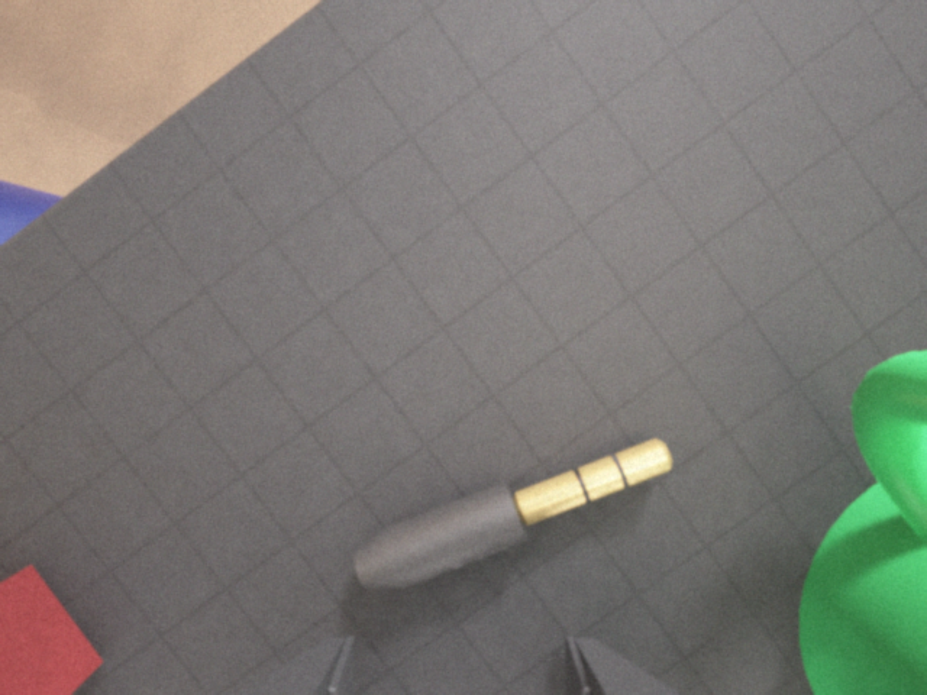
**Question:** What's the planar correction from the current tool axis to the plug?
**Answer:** Right: 0.006 meters, then up: 0.034 meters.

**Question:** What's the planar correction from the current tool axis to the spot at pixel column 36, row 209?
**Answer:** Left: 0.224 meters, then up: 0.131 meters.

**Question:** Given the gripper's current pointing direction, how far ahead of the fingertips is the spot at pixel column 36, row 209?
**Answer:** 0.216 meters.

